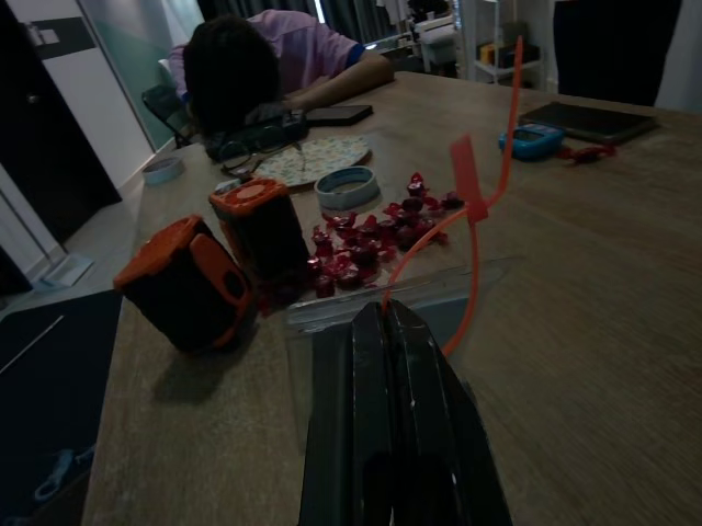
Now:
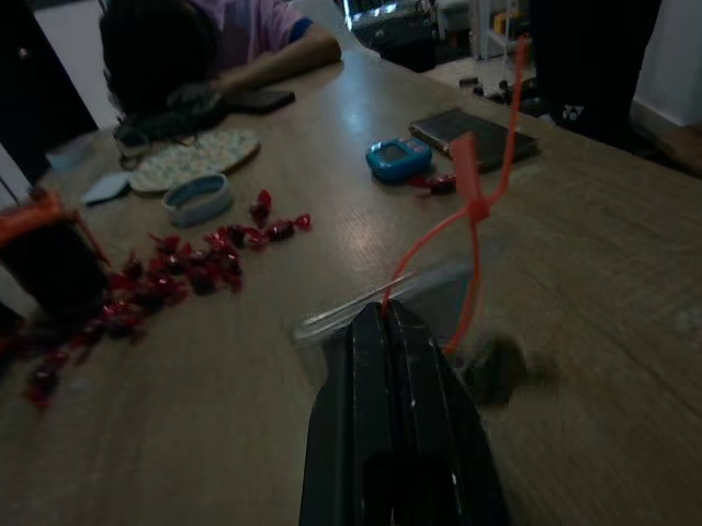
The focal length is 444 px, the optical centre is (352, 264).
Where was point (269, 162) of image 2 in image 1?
[390, 157]
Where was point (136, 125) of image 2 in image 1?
[226, 140]
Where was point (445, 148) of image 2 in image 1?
[567, 130]
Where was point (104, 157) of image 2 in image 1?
[200, 170]
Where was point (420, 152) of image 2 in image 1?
[553, 133]
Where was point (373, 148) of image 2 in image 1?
[502, 135]
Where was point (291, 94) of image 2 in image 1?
[368, 107]
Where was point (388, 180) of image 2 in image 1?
[529, 157]
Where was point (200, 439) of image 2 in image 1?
[506, 334]
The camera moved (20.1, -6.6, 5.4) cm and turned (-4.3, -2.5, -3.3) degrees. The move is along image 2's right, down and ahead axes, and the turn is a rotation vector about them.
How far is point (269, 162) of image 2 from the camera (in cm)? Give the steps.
In image 1: (390, 157)
Lens distortion: small
Corrected for the turn = (390, 157) rotated by (4.3, 2.5, 3.3) degrees = (418, 123)
Shift in x = 418 - 269 = 149 px
Pixels from centre = 418 - 352 = 66 px
Depth = (focal length * move right - pixels from centre * move ahead) / shift = (444 * 20.1 - 66 * 5.4) / 149 = (8924.4 - 356.4) / 149 = 8568 / 149 = 57.5 cm
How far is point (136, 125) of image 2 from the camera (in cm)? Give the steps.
In image 1: (226, 140)
Lens distortion: small
Corrected for the turn = (226, 140) rotated by (4.3, 2.5, 3.3) degrees = (252, 98)
Shift in x = 252 - 136 = 116 px
Pixels from centre = 252 - 352 = -100 px
Depth = (focal length * move right - pixels from centre * move ahead) / shift = (444 * 20.1 - (-100) * 5.4) / 116 = (8924.4 - (-540)) / 116 = 9464.4 / 116 = 81.6 cm
